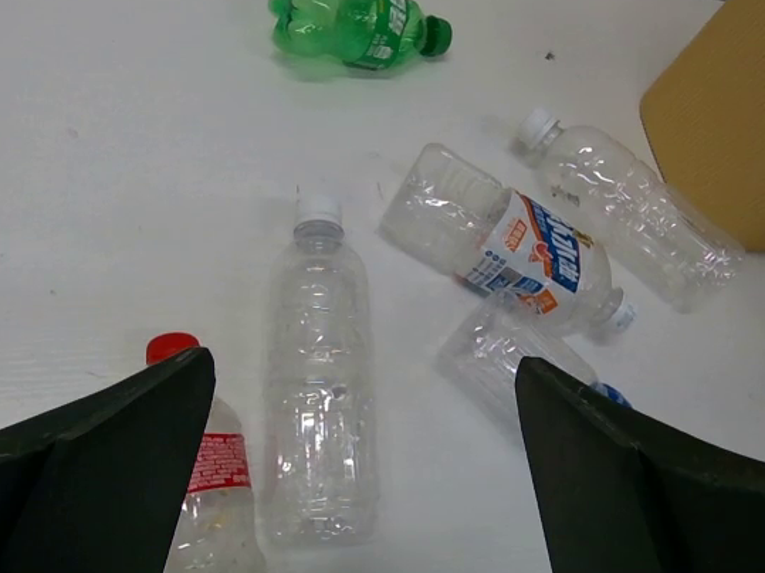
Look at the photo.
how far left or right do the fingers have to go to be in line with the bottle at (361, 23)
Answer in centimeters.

left: 1.5 centimeters

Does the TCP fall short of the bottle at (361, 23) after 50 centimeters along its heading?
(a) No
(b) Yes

(a) No

